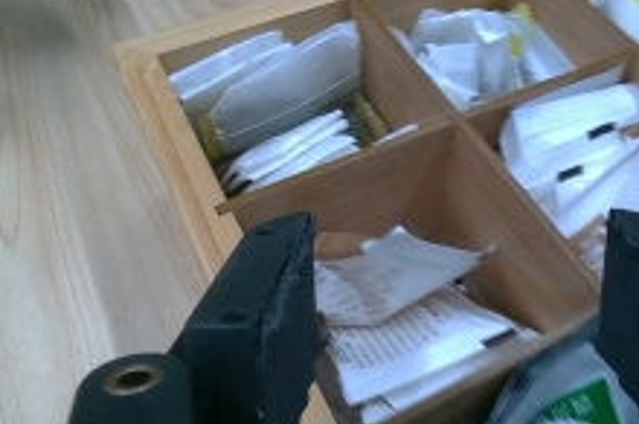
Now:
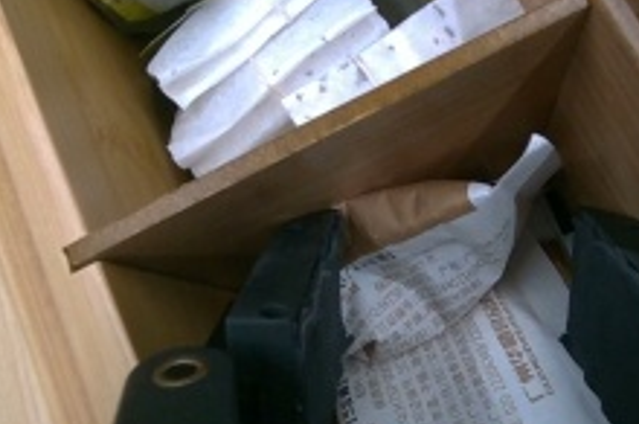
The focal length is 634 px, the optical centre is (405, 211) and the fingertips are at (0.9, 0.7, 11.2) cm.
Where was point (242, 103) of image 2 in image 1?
[284, 176]
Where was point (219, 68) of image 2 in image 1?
[274, 164]
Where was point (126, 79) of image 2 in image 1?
[211, 179]
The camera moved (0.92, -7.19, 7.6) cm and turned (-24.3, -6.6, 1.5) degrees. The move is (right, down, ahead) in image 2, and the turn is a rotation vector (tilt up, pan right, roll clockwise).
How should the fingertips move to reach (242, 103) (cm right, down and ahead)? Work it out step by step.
Same point in image 1: (284, 176)
Lens distortion: small
With the camera's turn undone = (284, 176) rotated by (24.3, 6.6, -1.5) degrees = (345, -113)
Disparity in y = -113 - 103 = -216 px
Pixels from centre = -113 - 211 = -324 px
Depth = (focal length * move down - pixels from centre * move ahead) / disparity = (634 * (-7.19) - (-324) * 7.6) / (-216) = (-4558.46 - (-2462.4)) / (-216) = -2096.06 / (-216) = 9.7 cm
Right of the camera = (x - centre x) * depth / focal length = (242 - 405) * 9.7 / 634 = -2.5 cm
Down from the camera = (y - centre y) * depth / focal length = (103 - 211) * 9.7 / 634 = -1.7 cm
From the fingertips = (right, down, depth) - fingertips = (-2.5, -1.7, 9.7) - (0.9, 0.7, 11.2) = (-3.4, -2.4, -1.5) cm
Is that point where the fingertips would close? no
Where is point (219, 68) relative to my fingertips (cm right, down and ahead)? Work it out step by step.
Same point in image 1: (274, 164)
Lens distortion: small
With the camera's turn undone = (274, 164) rotated by (24.3, 6.6, -1.5) degrees = (332, -127)
Disparity in y = -127 - 68 = -195 px
Pixels from centre = -127 - 211 = -338 px
Depth = (focal length * move down - pixels from centre * move ahead) / disparity = (634 * (-7.19) - (-338) * 7.6) / (-195) = (-4558.46 - (-2568.8)) / (-195) = -1989.66 / (-195) = 10.2 cm
Right of the camera = (x - centre x) * depth / focal length = (219 - 405) * 10.2 / 634 = -3.0 cm
Down from the camera = (y - centre y) * depth / focal length = (68 - 211) * 10.2 / 634 = -2.3 cm
From the fingertips = (right, down, depth) - fingertips = (-3.0, -2.3, 10.2) - (0.9, 0.7, 11.2) = (-3.9, -3.0, -1.0) cm
Is that point where the fingertips would close? no
